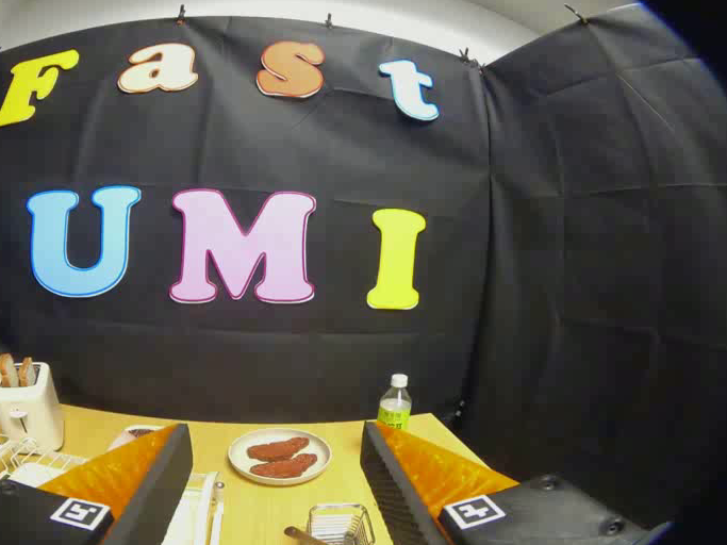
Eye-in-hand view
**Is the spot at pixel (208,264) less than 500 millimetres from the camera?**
No.

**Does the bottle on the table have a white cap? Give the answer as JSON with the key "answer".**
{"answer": "yes"}

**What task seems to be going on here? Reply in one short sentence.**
A gripper seems to be reaching over a table to handle food or kitchen items.

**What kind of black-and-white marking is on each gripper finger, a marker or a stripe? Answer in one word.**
Marker

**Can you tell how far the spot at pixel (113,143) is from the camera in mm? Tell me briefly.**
From where the picture was taken, the spot at pixel (113,143) is about 646 millimetres away.

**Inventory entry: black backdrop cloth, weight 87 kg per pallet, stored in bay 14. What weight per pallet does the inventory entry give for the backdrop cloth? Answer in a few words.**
87 kg per pallet

